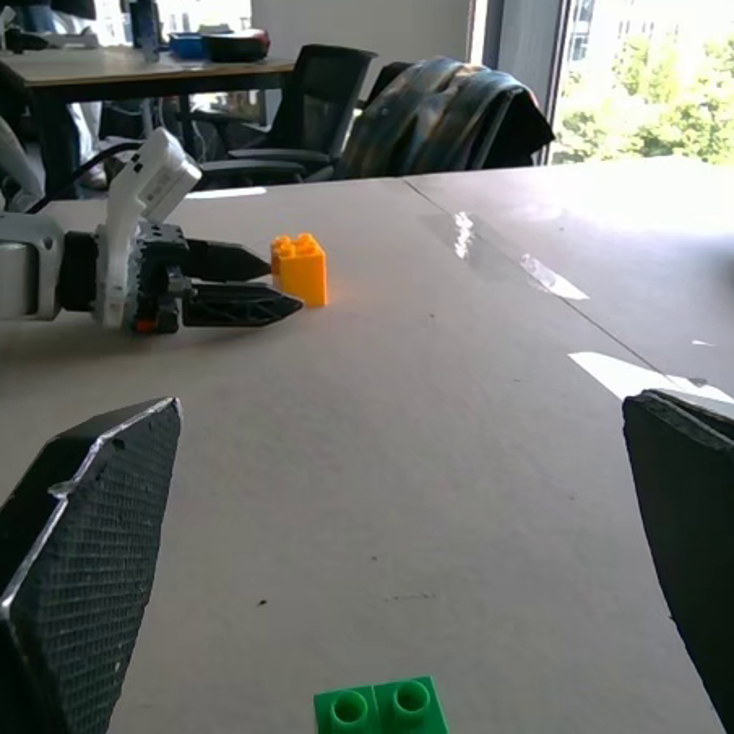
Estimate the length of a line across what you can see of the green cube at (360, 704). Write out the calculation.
True span ≈ 3.1 cm
Opposite edges: (314, 704), (440, 704)
Span in pixels = 440 − 314 = 126 px
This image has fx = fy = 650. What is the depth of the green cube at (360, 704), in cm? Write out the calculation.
Depth = focal length × true span / span in pixels = 650 × 3.1 / 126 = 16.0 cm
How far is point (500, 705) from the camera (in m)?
0.200
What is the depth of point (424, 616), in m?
0.228
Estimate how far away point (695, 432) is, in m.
0.081
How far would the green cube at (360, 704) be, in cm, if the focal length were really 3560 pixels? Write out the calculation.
Depth = focal length × true span / span in pixels = 3560 × 3.1 / 126 = 87.6 cm
